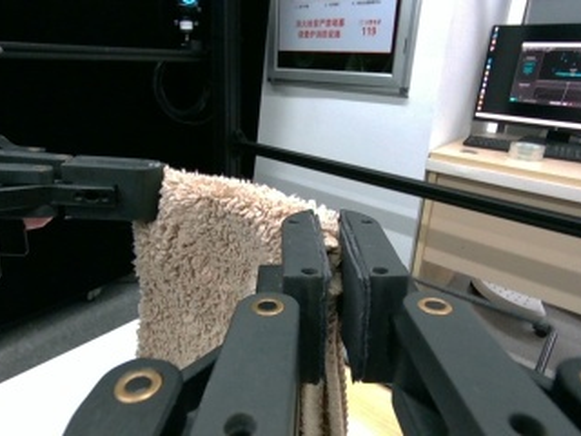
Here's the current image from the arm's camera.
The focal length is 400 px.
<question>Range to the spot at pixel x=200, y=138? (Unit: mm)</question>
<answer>Approximately 1653 mm.</answer>
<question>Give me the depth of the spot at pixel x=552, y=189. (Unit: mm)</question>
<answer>1129 mm or so.</answer>
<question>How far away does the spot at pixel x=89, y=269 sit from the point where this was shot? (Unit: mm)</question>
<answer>The depth is 1653 mm.</answer>
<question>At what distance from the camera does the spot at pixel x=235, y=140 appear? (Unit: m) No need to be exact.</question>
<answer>That's 1.51 m.</answer>
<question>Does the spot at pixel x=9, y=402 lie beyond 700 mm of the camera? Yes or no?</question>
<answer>no</answer>
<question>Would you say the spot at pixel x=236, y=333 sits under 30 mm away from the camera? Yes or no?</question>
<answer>no</answer>
